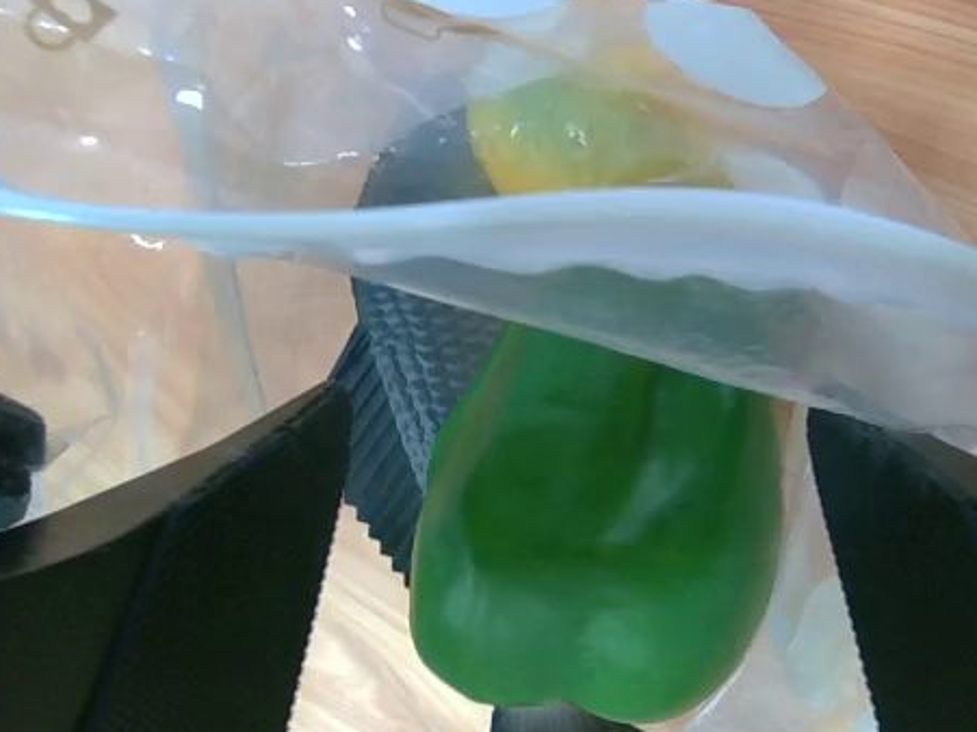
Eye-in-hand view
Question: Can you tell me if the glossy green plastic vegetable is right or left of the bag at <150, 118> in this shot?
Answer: Right.

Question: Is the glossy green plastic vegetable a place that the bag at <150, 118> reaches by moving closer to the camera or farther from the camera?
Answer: Closer.

